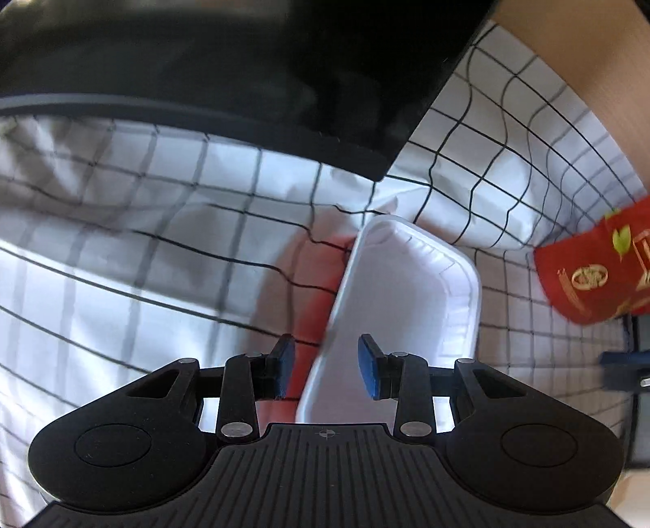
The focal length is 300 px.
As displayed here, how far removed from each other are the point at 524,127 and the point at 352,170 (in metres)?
0.204

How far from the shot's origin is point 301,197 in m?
0.234

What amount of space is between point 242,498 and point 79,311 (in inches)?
6.22

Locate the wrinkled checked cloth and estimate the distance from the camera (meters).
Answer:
[122,284], 0.140 meters

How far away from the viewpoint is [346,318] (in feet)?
0.727

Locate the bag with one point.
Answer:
[601, 275]

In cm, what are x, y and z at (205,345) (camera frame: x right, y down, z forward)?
(-6.4, 4.0, 14.8)

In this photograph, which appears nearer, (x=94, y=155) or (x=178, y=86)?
(x=178, y=86)

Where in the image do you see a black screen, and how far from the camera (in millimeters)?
[243, 81], 116 millimeters

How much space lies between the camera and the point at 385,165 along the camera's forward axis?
15.1 centimetres

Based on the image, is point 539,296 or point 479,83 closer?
point 479,83

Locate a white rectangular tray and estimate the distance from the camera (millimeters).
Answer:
[406,301], 242 millimeters

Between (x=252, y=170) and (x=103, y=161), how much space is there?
5.12 inches

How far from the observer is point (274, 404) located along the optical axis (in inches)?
6.71

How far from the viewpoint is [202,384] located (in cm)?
8.5

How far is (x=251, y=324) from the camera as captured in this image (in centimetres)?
15.9

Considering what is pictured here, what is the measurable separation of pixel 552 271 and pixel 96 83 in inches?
17.36

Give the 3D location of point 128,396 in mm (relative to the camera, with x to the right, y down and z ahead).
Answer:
(-53, 34, 63)

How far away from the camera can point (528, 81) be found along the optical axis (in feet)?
0.600

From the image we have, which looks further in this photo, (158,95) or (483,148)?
(483,148)

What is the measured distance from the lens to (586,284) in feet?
0.797
